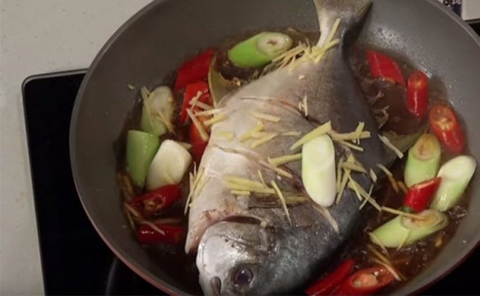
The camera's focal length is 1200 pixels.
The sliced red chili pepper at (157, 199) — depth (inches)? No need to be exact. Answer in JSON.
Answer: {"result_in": 32}
